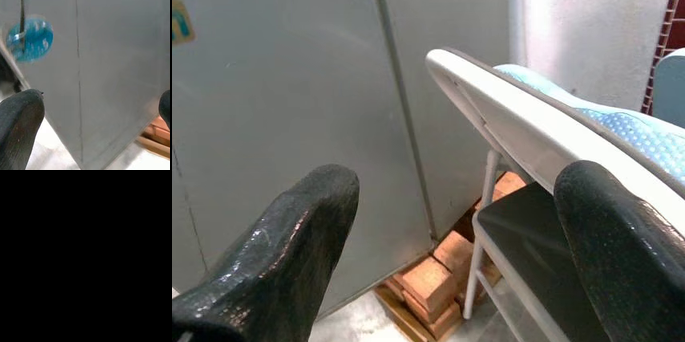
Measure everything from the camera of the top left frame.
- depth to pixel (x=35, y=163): 36.8 in
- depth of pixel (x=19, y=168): 3.0 in
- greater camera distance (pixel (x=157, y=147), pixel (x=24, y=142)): Pixel (x=157, y=147)
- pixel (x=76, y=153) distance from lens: 16.9 in
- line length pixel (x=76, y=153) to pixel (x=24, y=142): 14.8 in
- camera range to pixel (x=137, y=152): 32.3 in
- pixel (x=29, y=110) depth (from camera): 3.1 in
